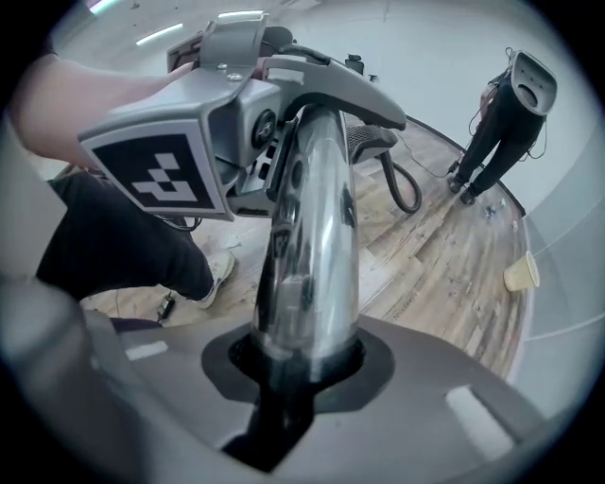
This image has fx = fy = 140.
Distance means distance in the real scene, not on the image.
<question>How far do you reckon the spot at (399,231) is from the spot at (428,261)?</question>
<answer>8.9 inches</answer>
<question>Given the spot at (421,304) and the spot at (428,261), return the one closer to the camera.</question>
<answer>the spot at (421,304)</answer>
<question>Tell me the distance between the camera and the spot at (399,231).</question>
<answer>27.6 inches</answer>
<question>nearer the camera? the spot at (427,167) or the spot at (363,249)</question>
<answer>the spot at (363,249)</answer>
